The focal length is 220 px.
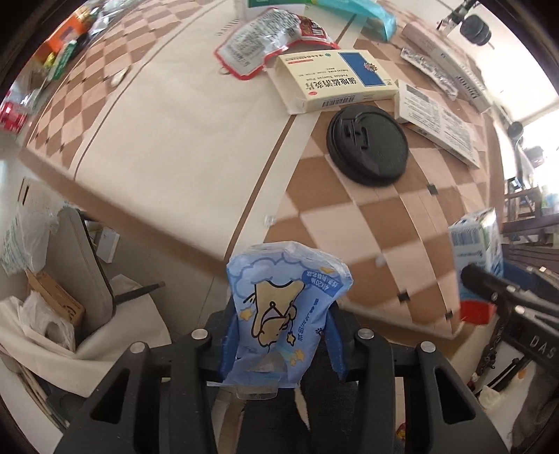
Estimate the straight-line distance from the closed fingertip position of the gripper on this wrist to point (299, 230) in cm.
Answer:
8.2

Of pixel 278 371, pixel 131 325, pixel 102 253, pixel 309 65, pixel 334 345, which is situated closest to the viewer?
pixel 334 345

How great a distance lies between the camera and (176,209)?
19.4 centimetres

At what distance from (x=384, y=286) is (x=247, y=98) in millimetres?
255

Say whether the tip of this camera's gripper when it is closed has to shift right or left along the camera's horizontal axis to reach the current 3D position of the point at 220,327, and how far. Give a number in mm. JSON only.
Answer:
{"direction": "left", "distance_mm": 26}

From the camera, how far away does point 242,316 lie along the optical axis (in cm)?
9.4

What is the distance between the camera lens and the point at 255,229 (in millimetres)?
197

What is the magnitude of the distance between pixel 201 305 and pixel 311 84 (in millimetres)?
963

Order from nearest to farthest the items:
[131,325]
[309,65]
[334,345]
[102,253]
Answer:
[334,345] → [309,65] → [131,325] → [102,253]

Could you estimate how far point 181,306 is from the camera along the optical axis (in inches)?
35.76

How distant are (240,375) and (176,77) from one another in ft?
1.082

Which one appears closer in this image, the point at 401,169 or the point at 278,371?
the point at 278,371

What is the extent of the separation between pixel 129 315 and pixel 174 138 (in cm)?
66.0

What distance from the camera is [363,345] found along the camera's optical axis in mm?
70

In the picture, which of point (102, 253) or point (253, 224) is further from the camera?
point (102, 253)

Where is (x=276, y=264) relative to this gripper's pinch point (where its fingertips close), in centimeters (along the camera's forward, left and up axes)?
(-3.7, 0.2, 2.3)

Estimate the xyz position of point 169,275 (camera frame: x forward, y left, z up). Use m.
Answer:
(0.914, 0.533, -0.182)

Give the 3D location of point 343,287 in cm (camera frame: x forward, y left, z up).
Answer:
(9.5, -2.9, -2.4)

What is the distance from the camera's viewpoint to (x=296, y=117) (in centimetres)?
20.5

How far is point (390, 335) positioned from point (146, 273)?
3.506 feet

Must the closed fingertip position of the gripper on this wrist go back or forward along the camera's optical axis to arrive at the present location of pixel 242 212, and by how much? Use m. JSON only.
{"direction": "forward", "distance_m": 0.067}

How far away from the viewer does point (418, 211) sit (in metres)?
0.208

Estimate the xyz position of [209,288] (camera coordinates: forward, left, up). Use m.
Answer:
(0.919, 0.326, -0.236)

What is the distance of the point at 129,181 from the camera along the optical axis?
0.629 ft

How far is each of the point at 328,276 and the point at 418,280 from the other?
0.580 ft

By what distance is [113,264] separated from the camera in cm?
90.0

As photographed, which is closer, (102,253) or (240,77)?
(240,77)
